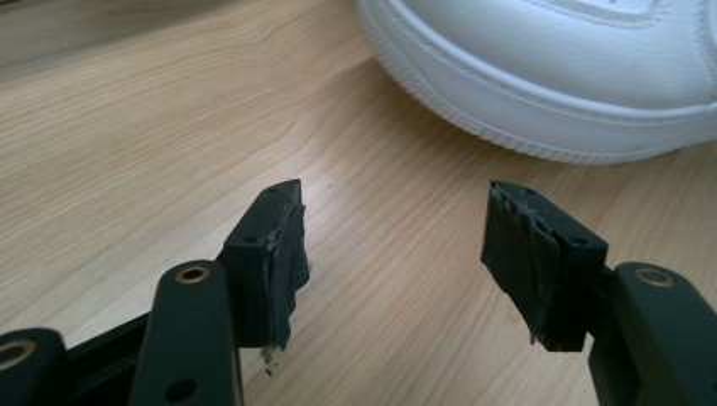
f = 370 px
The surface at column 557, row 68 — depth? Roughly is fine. 13 centimetres
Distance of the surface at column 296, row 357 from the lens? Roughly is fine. 13 centimetres
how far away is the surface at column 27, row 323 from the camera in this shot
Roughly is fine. 11 centimetres
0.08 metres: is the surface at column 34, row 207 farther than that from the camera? Yep
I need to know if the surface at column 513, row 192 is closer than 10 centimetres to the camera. Yep
